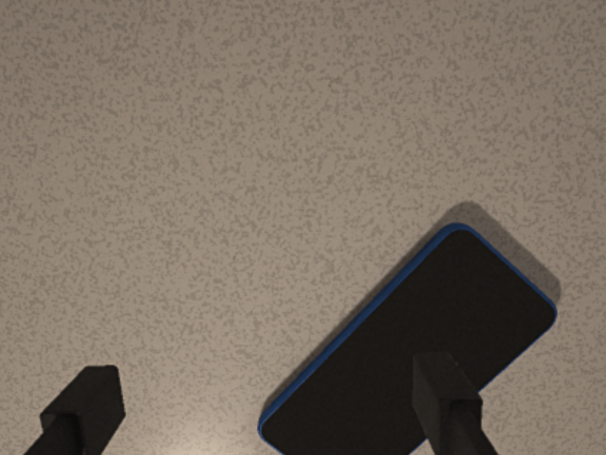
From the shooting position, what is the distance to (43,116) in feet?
0.66

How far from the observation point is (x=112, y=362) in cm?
22.3

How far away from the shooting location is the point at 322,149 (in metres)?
0.20

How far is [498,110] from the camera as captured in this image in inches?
7.94

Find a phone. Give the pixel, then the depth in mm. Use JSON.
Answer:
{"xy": [370, 359], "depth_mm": 215}

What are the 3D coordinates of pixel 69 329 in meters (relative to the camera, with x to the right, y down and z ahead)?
(-0.121, 0.053, 0.219)

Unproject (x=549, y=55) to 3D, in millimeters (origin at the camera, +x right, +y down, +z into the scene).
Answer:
(105, -73, 198)

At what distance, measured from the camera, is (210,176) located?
0.21 meters

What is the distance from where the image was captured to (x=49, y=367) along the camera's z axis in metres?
0.22

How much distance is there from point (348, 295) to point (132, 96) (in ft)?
0.45

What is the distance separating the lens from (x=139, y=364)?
0.732 ft

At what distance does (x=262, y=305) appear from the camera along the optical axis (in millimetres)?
218
